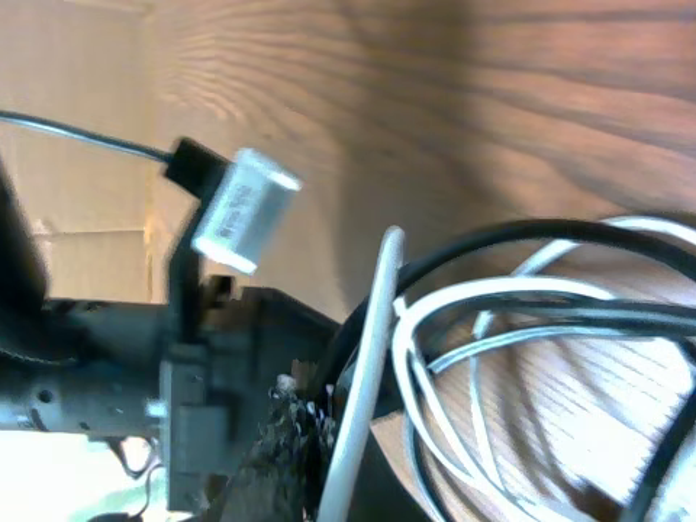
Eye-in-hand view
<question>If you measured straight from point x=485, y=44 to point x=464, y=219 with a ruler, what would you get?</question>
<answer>6 centimeters.</answer>
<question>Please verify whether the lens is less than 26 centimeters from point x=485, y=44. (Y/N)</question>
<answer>Y.</answer>
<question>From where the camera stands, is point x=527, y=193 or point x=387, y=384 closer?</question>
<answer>Point x=527, y=193.</answer>
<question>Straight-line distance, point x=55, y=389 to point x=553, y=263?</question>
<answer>18 centimeters.</answer>
